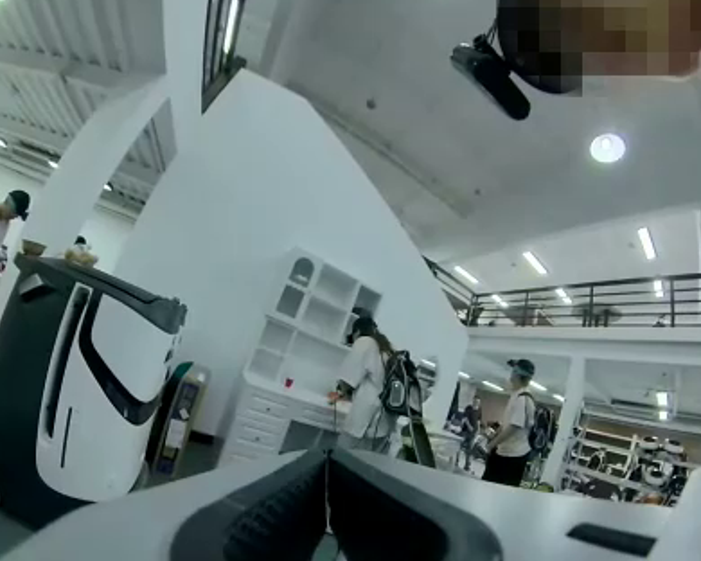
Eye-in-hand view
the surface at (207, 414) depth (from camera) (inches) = 73.2
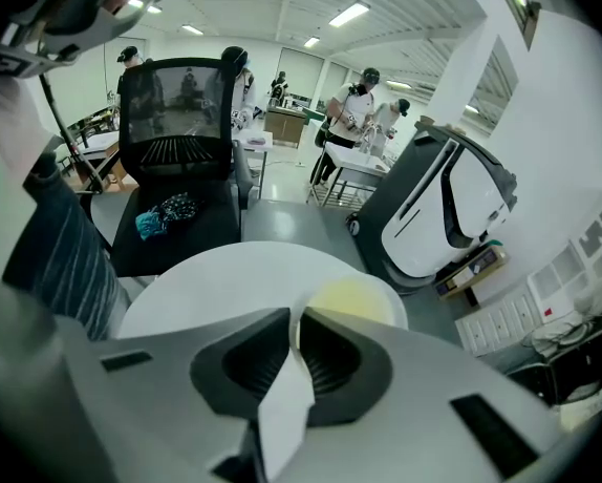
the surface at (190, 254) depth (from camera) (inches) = 17.4
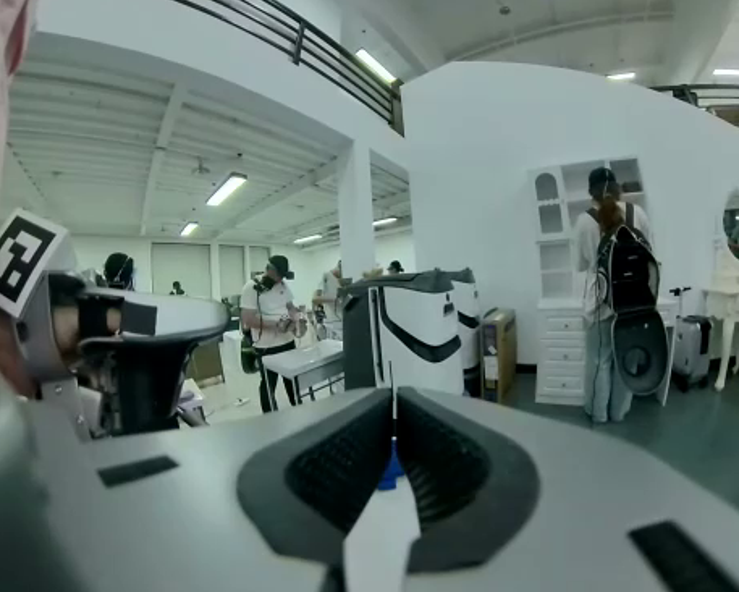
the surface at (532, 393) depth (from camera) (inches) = 64.9
